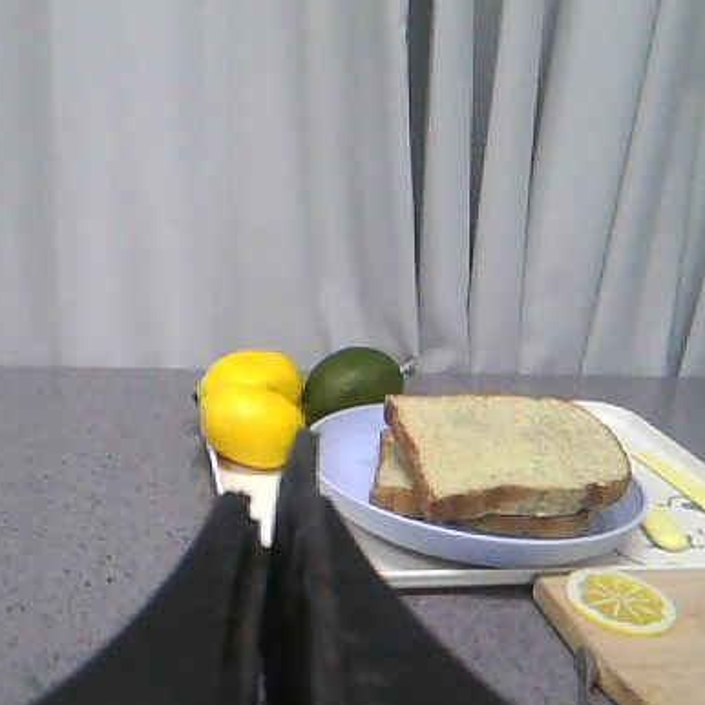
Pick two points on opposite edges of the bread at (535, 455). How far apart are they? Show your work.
Actual span ≈ 14.0 cm
Edges: (403, 458), (624, 453)
Apparent span = √((624 - 403)² + (458 - 453)²) = 221 px
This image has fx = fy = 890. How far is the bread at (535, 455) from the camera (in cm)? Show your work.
Depth = focal length × actual span / apparent span = 890 × 14.0 / 221 = 56.4 cm
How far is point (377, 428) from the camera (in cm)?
67.5
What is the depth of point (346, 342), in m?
0.857
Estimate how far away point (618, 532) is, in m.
0.507
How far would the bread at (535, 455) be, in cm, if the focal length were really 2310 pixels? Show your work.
Depth = focal length × actual span / apparent span = 2310 × 14.0 / 221 = 146.3 cm
